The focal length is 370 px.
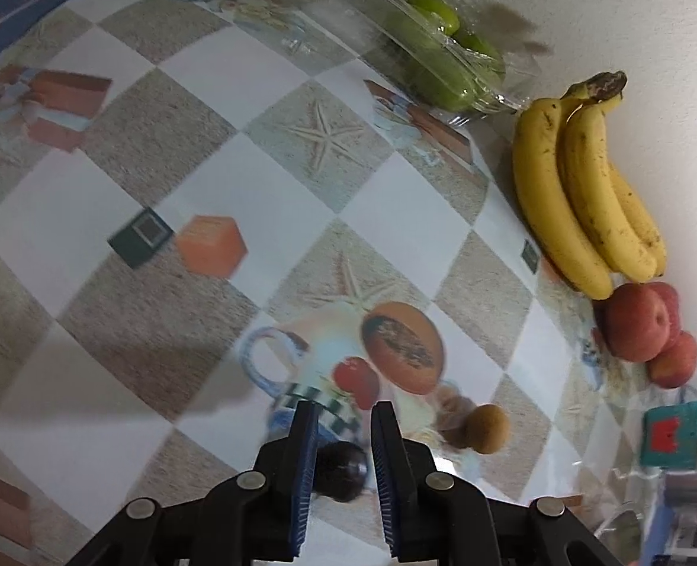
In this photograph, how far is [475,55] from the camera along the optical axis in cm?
21.6

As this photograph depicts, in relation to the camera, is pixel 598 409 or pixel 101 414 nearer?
pixel 101 414

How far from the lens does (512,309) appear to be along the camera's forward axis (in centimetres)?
21.7

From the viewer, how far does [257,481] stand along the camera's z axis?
0.228ft

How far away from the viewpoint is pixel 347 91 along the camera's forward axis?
0.675ft

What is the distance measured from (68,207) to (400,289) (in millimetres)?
166

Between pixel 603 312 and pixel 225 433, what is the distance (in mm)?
336

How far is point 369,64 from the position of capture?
230mm

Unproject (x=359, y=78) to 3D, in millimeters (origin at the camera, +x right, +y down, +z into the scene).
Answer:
(8, -138, 217)

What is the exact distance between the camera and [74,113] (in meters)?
0.131

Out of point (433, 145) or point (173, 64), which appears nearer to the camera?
point (173, 64)

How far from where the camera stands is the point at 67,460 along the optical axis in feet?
0.322

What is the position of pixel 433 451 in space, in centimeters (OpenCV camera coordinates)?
(4.4, 8.6, 17.0)

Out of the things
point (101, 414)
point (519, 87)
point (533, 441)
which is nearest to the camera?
point (101, 414)

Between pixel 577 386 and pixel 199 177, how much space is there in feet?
0.950

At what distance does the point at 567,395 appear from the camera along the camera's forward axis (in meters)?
0.227

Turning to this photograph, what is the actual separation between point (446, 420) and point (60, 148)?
0.242 metres

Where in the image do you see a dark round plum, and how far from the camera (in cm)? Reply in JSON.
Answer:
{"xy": [342, 470], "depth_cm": 12.5}
